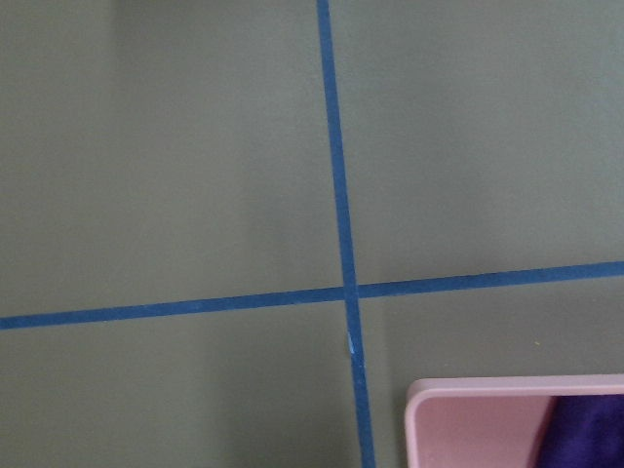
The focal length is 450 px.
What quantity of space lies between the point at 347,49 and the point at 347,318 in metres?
0.220

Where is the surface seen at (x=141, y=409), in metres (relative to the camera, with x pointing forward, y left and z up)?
(0.344, 0.131, -0.135)

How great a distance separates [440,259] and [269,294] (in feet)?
0.433

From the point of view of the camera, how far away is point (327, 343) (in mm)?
336

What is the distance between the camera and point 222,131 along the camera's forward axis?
375 millimetres

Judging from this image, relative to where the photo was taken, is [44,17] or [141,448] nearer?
[141,448]

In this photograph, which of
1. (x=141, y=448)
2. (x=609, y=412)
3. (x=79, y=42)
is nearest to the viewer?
(x=609, y=412)

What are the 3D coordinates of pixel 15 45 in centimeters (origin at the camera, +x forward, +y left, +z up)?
(41.3, 27.5, 17.3)

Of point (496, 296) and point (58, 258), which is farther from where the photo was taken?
point (58, 258)

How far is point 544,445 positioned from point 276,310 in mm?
206

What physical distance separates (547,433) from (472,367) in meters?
0.062

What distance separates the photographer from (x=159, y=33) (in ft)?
1.304

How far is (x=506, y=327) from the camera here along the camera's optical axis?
0.325 meters

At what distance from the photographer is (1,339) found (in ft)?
1.200

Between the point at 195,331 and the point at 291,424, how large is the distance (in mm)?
101

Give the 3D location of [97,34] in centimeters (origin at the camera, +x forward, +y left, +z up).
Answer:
(40.5, 19.5, 17.8)

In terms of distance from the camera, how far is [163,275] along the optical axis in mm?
360

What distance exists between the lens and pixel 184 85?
386 mm

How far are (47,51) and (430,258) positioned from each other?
0.384 m

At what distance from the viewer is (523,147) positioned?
13.57 inches

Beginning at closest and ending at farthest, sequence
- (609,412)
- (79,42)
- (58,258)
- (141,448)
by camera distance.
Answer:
(609,412)
(141,448)
(58,258)
(79,42)

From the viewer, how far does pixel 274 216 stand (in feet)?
1.172

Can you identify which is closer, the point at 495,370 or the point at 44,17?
the point at 495,370
